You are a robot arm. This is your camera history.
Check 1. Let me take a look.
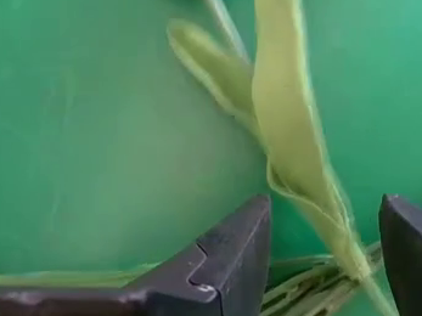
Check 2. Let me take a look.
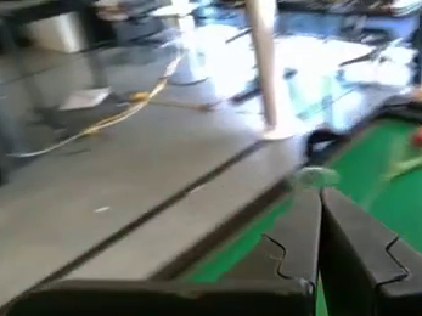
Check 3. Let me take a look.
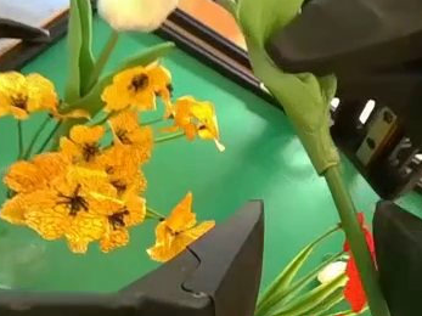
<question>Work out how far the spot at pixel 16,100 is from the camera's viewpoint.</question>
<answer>9 in</answer>
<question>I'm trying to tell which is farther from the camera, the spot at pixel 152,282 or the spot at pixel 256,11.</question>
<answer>the spot at pixel 256,11</answer>
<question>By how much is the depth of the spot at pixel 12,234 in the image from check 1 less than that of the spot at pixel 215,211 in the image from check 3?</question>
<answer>15 in</answer>
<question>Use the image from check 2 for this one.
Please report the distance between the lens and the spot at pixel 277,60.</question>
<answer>98 in</answer>
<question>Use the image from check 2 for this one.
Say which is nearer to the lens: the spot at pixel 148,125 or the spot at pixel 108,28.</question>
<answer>the spot at pixel 148,125</answer>
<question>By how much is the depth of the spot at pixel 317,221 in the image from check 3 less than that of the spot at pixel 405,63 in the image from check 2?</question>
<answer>96 in</answer>
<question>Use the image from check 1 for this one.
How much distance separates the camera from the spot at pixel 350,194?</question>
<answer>5 in</answer>
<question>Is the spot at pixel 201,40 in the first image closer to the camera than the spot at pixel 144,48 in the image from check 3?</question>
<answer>yes</answer>
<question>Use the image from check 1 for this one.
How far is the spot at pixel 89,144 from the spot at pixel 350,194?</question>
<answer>4 in</answer>
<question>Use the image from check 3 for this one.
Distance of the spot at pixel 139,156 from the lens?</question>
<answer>9 in</answer>
